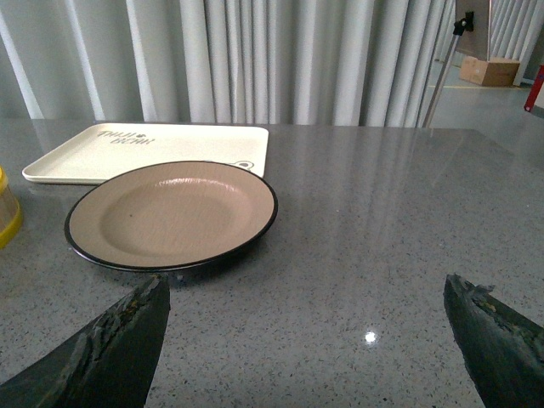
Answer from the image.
> Suppose the arm on whichever side of the frame is closer handles the round yellow-rimmed wooden steamer basket at (10, 208). Is that the left-side arm?
Yes
> To back away from the beige plate at (174, 216), should the gripper move toward the right or left side of the image?
Right
> To move the round yellow-rimmed wooden steamer basket at (10, 208) farther from the frame's centre, would a left or right pan of the camera help?
Right
